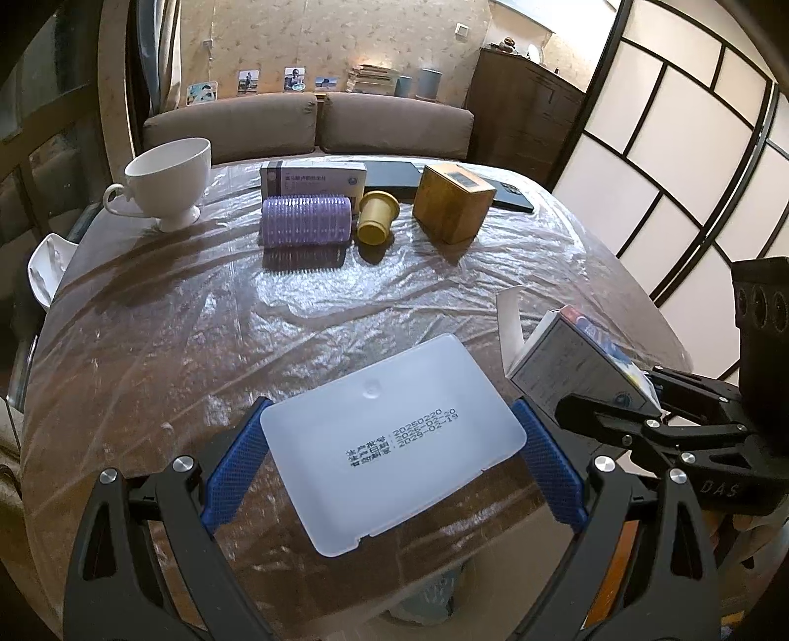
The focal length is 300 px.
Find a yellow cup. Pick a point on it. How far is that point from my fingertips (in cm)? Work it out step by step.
Where the fingertips would meet: at (391, 398), depth ≈ 13.1 cm
Yellow cup: at (379, 208), depth ≈ 23.9 cm
Forward = object depth - fingertip depth = 23.9 - 13.1 = 10.8 cm
Right of the fingertips ≈ -1.0 cm
Down from the fingertips ≈ -12.7 cm
Total distance = √(forward² + right² + down²) = √(10.8² + (-1.0)² + (-12.7)²) = 16.7 cm
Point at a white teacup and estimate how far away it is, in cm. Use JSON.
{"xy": [165, 179], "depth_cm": 16.2}
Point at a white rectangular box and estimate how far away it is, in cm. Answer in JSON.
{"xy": [297, 176], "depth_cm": 23.0}
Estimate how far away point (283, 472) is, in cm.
7.5
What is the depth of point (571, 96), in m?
1.365
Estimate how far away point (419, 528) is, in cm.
12.3
